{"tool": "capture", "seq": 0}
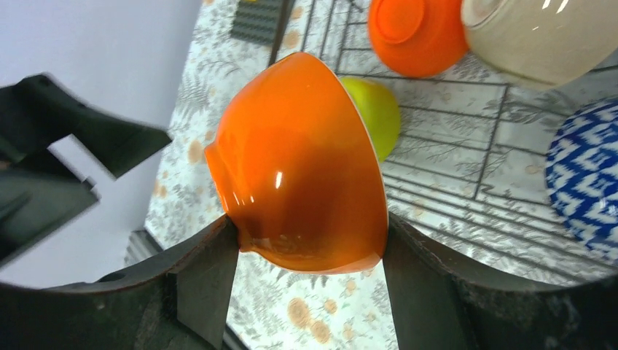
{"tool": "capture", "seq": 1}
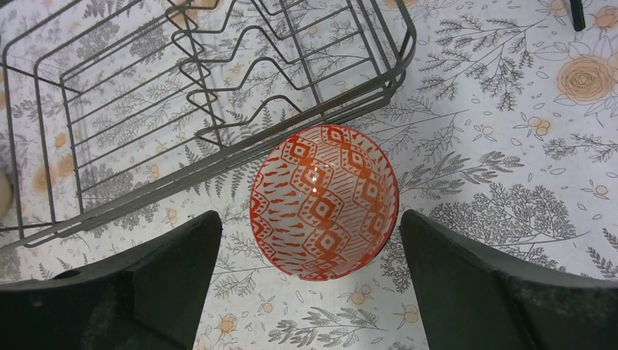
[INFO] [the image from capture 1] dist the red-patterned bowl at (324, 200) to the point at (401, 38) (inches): 7
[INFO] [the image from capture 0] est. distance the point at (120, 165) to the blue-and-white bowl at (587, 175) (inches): 13
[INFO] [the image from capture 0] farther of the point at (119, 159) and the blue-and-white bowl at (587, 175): point at (119, 159)
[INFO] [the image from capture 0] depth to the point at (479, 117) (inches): 12
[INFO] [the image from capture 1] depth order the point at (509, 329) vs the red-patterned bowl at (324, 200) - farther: red-patterned bowl at (324, 200)
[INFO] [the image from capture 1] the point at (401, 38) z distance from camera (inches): 12
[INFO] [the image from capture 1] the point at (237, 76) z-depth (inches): 14
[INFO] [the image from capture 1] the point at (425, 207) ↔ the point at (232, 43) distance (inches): 11
